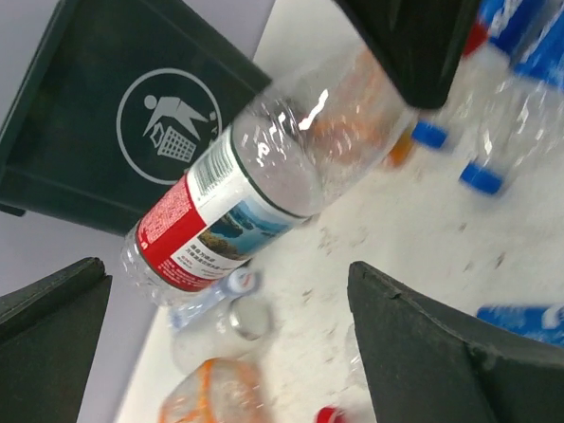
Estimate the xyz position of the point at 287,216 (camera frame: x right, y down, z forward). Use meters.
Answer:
(0.002, 0.003, 0.207)

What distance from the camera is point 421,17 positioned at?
14.4cm

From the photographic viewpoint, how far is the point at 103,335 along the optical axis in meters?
0.680

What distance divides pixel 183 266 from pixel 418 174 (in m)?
0.289

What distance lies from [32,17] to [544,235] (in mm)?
698

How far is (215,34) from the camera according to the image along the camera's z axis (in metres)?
0.486

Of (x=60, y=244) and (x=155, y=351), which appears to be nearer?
(x=60, y=244)

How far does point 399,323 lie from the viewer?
103 millimetres

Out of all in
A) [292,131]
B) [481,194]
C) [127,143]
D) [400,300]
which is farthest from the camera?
[127,143]

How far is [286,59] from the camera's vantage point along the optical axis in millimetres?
722

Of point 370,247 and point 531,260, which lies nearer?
point 531,260

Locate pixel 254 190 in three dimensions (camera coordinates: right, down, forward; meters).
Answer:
(-0.014, -0.010, 0.201)

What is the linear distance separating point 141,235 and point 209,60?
308mm

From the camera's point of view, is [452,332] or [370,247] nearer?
[452,332]

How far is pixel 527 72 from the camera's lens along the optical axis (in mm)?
343

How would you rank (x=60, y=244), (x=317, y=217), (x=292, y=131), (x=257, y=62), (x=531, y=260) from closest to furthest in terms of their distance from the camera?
(x=292, y=131), (x=531, y=260), (x=317, y=217), (x=60, y=244), (x=257, y=62)

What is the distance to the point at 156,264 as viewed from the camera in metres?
0.237

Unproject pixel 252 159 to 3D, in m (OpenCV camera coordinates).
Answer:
(-0.015, -0.025, 0.199)

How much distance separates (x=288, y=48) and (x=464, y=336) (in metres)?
0.720

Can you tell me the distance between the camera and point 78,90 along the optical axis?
0.389 metres

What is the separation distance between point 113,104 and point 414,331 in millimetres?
405

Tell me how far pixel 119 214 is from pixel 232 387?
0.756 feet

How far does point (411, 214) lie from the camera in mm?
424
